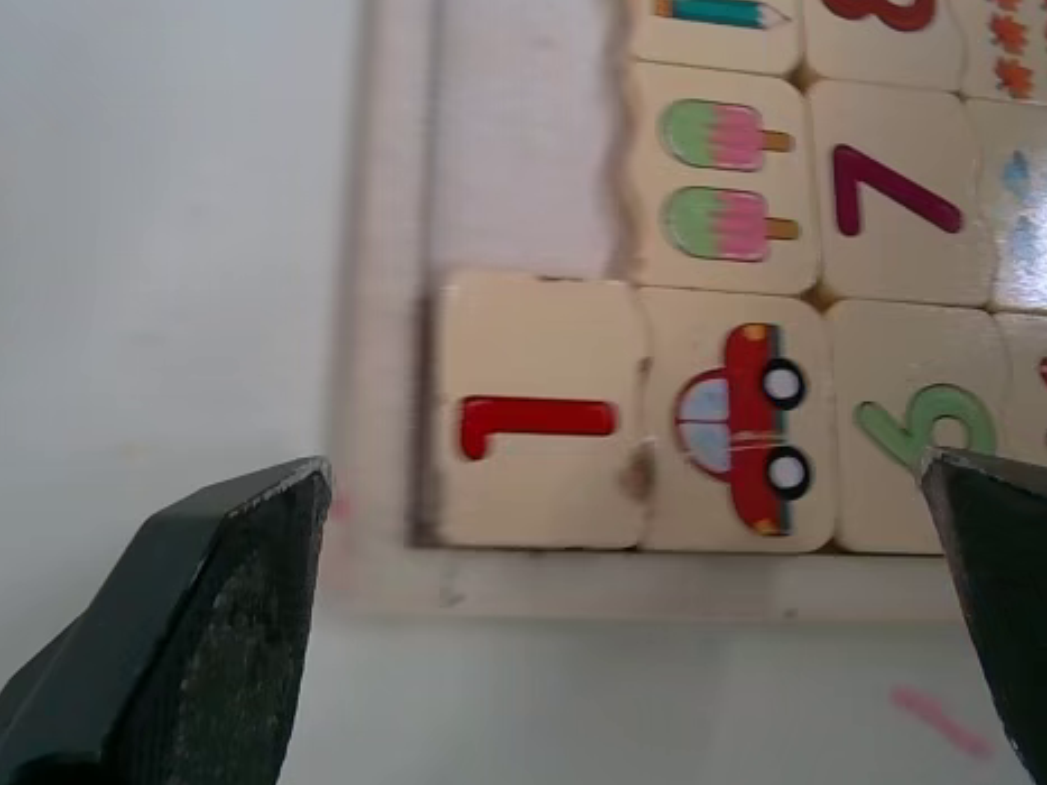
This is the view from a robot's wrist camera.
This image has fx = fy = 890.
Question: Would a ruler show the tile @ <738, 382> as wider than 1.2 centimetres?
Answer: yes

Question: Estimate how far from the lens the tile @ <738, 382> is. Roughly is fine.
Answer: 12 centimetres

